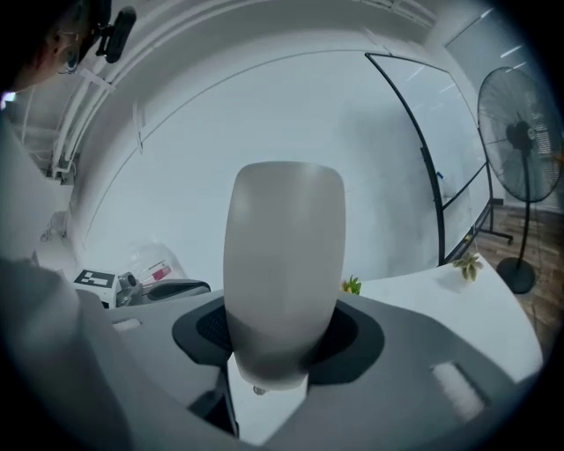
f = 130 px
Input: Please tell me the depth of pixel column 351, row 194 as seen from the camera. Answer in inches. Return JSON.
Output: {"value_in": 28.0}
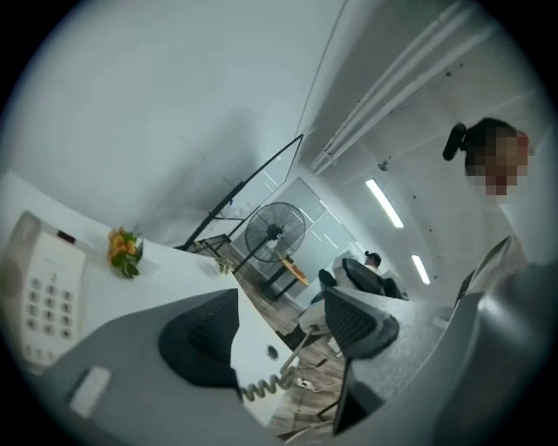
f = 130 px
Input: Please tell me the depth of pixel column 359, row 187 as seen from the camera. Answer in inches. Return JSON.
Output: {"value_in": 120.0}
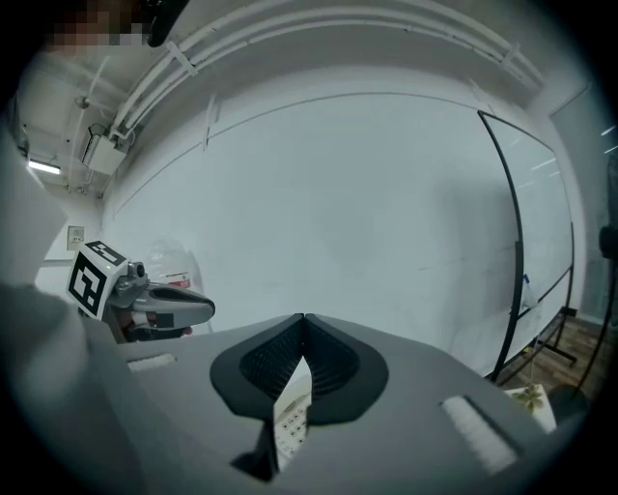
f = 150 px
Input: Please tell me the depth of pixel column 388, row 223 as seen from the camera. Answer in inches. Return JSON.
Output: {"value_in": 24.4}
